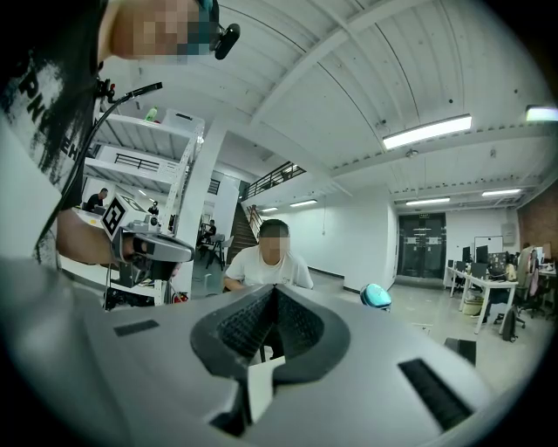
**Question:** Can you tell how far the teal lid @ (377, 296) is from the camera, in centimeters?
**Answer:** 25.0 cm or so.

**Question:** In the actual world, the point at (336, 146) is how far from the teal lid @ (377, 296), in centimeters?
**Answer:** About 249.9 cm.

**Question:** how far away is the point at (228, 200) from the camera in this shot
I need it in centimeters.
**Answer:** That's 374.5 cm.

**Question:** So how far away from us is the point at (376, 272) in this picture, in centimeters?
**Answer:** Looks like 267.0 cm.

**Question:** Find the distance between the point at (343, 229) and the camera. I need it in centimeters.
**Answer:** Around 364.8 cm.

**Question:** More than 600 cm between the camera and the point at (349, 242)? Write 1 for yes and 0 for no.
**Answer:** 0

